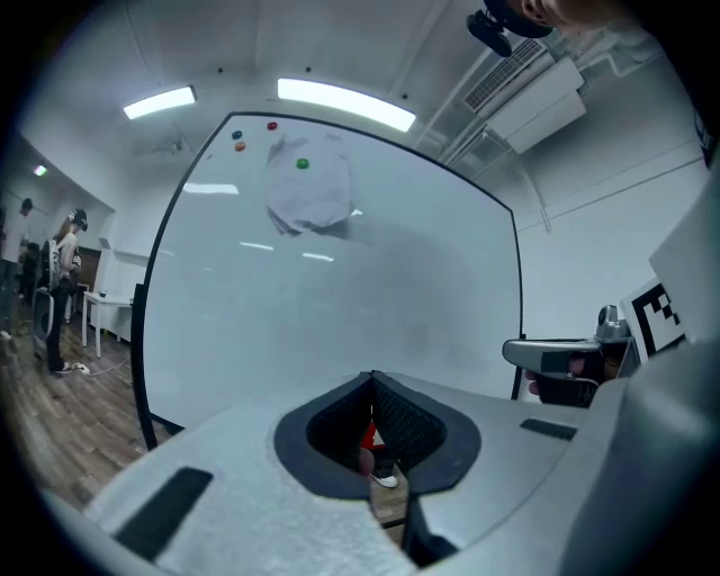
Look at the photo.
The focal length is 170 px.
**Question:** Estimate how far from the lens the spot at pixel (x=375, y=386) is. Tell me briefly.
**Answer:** Around 9.7cm.

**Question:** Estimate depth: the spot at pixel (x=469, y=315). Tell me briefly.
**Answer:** About 44.9cm.

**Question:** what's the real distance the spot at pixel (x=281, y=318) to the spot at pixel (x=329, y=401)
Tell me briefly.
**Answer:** About 28.8cm apart.

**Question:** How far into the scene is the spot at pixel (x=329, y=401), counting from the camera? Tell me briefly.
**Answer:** Estimated at 7.0cm.

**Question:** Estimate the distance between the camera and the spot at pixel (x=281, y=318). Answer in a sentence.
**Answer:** It's 31.7cm away.

